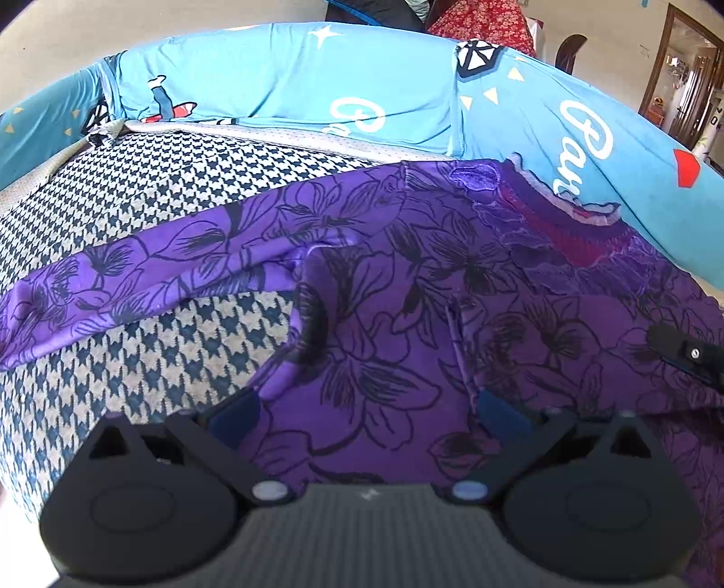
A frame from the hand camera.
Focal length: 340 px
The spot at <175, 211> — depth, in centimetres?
about 31.0 centimetres
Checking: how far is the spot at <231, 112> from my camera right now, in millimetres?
about 431 millimetres
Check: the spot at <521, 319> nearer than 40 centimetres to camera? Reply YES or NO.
YES
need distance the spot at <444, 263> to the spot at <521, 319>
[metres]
about 0.079 metres
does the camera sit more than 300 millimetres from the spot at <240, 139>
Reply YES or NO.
YES
